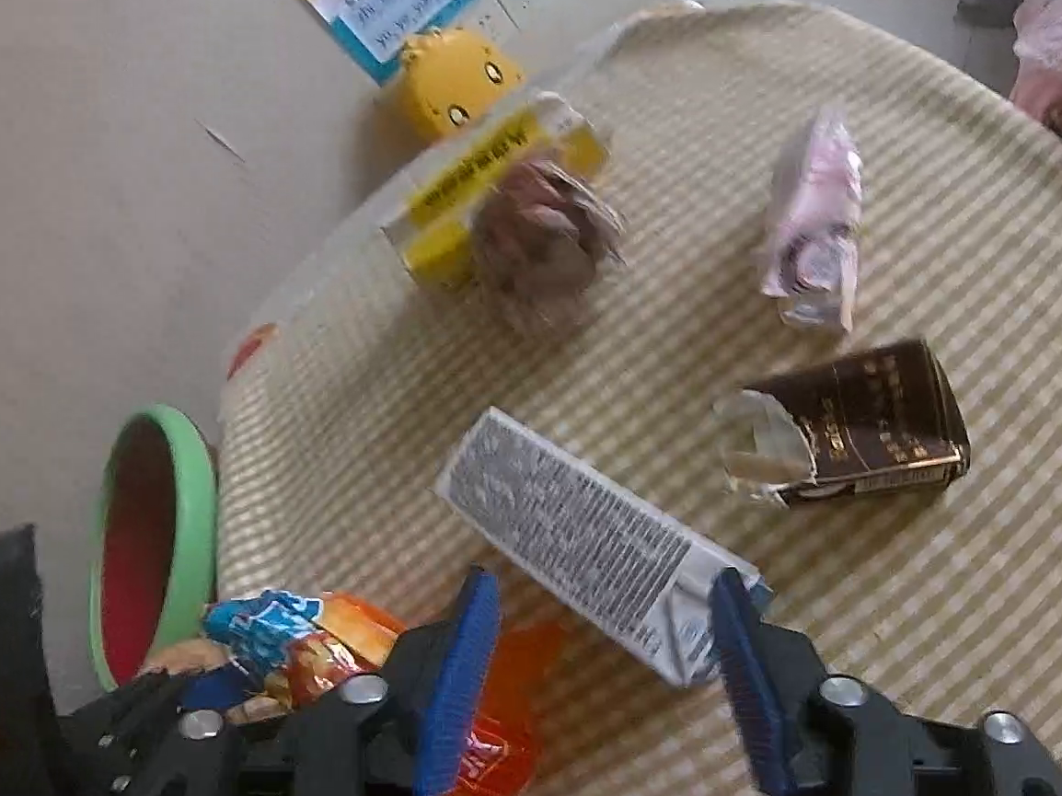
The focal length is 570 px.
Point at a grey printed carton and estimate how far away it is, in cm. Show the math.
Pixel: (576, 534)
Endpoints: (557, 597), (633, 493)
Apparent size = √((633 − 557)² + (597 − 493)²) = 129 px
True size ≈ 3.5 cm
Depth = focal length × true size ÷ apparent size = 570 × 3.5 ÷ 129 = 15.5 cm
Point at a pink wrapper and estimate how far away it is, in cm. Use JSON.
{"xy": [815, 239], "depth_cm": 19.4}
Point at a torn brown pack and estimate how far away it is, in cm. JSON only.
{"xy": [871, 423], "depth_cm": 16.4}
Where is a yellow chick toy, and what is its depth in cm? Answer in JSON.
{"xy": [456, 83], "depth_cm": 59.8}
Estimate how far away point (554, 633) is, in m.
0.199
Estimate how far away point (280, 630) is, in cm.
17.2
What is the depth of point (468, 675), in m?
0.094
